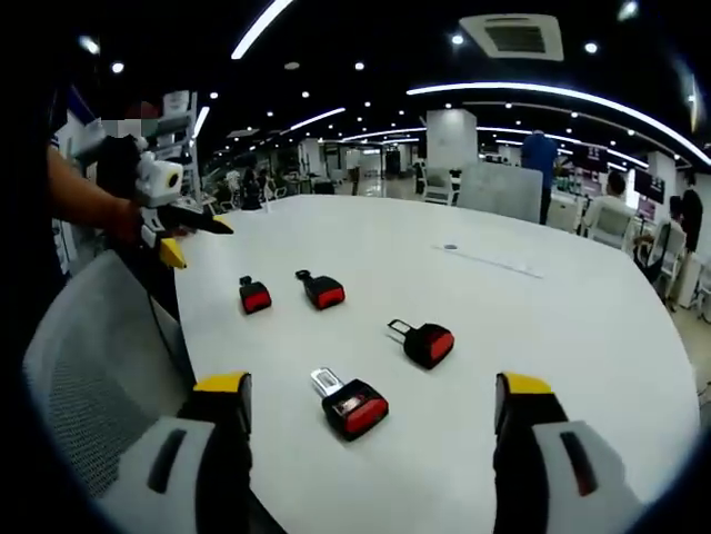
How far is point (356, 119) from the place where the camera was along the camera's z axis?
18.247 feet

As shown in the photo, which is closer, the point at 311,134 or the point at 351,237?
the point at 351,237

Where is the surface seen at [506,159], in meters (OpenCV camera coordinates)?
(3.833, -3.077, 4.950)

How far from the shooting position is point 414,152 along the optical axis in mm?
5509

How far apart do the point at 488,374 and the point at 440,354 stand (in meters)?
0.07

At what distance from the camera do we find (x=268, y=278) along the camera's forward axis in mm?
471

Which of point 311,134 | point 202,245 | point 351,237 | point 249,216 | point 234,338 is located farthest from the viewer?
point 311,134

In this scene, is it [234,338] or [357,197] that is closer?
[234,338]

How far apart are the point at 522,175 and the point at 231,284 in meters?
1.29

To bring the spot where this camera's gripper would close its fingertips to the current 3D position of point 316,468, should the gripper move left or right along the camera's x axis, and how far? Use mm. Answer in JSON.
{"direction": "left", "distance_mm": 44}

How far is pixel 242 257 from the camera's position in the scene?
23.72 inches

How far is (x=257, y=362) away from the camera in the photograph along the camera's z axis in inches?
10.26

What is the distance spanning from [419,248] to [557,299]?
0.36 meters

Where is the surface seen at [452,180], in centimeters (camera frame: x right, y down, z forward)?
(124.9, -130.8, 296.1)

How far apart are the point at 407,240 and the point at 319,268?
0.889 feet

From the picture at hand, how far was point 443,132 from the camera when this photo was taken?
4379 millimetres

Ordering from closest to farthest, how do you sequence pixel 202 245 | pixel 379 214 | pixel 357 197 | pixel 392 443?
pixel 392 443 < pixel 202 245 < pixel 379 214 < pixel 357 197

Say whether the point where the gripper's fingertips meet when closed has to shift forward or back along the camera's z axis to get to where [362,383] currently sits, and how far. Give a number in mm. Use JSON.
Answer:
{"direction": "forward", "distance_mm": 81}

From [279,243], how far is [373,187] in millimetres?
5570

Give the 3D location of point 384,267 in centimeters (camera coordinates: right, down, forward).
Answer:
(4.5, -1.3, 49.5)

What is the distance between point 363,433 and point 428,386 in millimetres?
86

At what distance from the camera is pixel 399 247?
600mm

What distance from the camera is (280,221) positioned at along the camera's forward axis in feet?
3.19

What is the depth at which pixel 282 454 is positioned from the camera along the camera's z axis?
0.15m

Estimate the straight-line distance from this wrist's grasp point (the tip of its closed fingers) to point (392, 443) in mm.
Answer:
99

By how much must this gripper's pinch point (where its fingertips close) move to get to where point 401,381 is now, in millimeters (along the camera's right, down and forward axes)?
(37, 54, 108)
